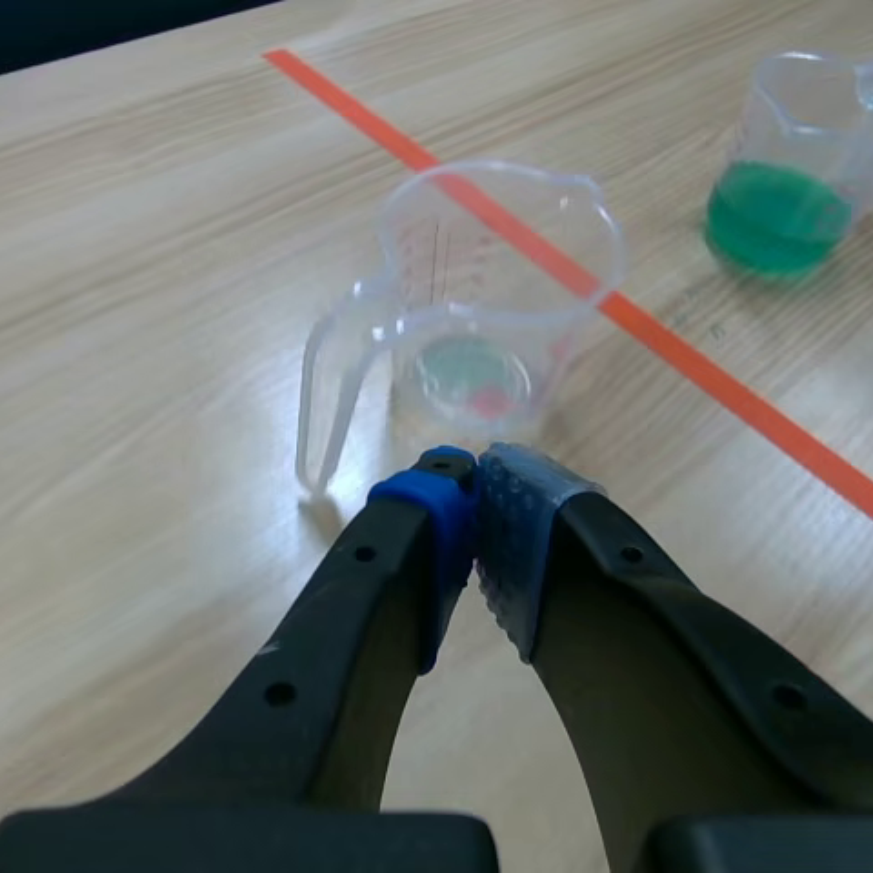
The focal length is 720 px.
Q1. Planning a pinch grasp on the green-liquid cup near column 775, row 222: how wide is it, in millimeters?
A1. Approx. 71 millimeters

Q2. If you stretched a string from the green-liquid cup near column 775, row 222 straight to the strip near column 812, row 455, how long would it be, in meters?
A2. Approx. 0.129 meters

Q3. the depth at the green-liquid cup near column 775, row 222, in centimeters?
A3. Approx. 37.1 centimeters

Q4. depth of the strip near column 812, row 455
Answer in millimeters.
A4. Approx. 328 millimeters

